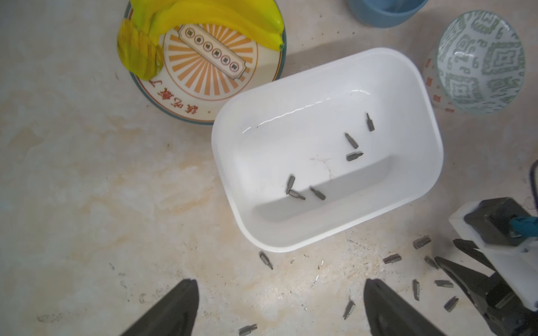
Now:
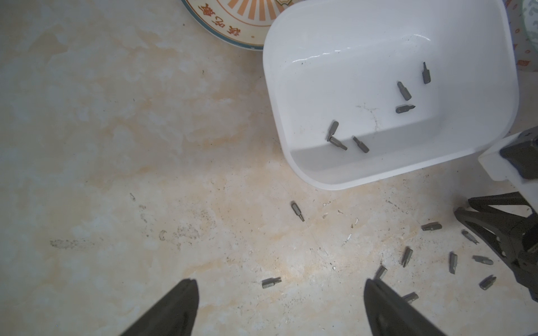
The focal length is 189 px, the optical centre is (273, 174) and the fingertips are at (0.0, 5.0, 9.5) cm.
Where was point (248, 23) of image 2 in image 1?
[205, 99]
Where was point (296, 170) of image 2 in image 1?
[249, 237]
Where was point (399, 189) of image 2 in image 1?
[359, 227]
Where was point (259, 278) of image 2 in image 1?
[236, 327]
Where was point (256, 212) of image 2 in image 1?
[227, 266]
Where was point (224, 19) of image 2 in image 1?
[182, 99]
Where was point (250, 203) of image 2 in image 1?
[222, 258]
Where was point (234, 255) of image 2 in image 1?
[210, 309]
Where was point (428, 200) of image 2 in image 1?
[386, 235]
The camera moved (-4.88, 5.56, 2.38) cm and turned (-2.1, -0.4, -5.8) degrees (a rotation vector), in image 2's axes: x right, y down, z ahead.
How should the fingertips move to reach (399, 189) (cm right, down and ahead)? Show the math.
Same point in image 1: (359, 227)
Lens distortion: small
With the camera's turn undone = (359, 227) rotated by (2.1, 0.4, 5.8) degrees = (354, 228)
Shift in x = 354 − 399 = -45 px
Pixels from centre = 354 − 273 = 81 px
Depth = (focal length × move right − pixels from centre × move ahead) / shift = (189 × (-4.88) − 81 × 2.38) / (-45) = (-922.32 − 192.78) / (-45) = -1115.1 / (-45) = 24.8 cm
Right of the camera ≈ 16.6 cm
Down from the camera ≈ 1.7 cm
Offset = (right, down, depth) − fingertips = (16.6, 1.7, 24.8) − (0.0, 5.0, 9.5) = (16.6, -3.3, 15.3) cm
Between the fingers? no
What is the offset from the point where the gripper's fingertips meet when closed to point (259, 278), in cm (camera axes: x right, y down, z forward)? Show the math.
Same point in image 1: (236, 327)
Lens distortion: small
With the camera's turn undone = (236, 327) rotated by (2.1, 0.4, 5.8) degrees = (224, 311)
Shift in x = 224 − 259 = -35 px
Pixels from centre = 224 − 273 = -49 px
Depth = (focal length × move right − pixels from centre × move ahead) / shift = (189 × (-4.88) − (-49) × 2.38) / (-35) = (-922.32 − (-116.62)) / (-35) = -805.7 / (-35) = 23.0 cm
Right of the camera ≈ -1.8 cm
Down from the camera ≈ 11.8 cm
Offset = (right, down, depth) − fingertips = (-1.8, 11.8, 23.0) − (0.0, 5.0, 9.5) = (-1.8, 6.8, 13.5) cm
Between the fingers? no
